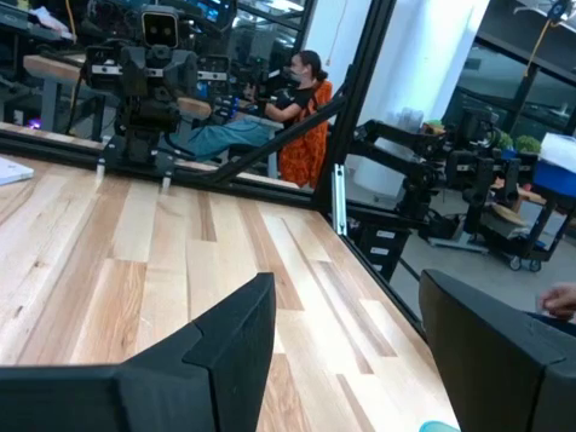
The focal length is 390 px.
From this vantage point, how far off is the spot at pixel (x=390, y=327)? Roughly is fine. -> 0.48 meters
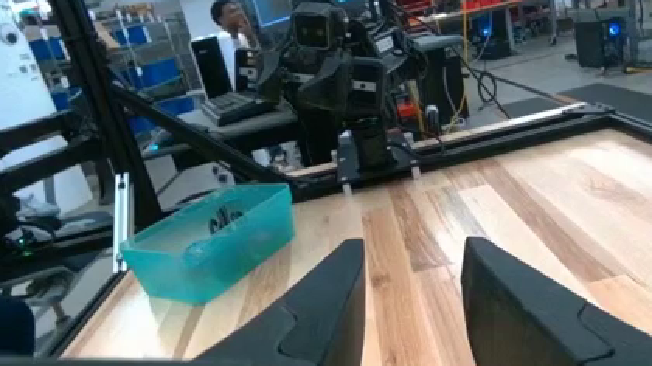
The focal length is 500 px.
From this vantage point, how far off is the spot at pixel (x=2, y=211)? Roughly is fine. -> 0.80 meters
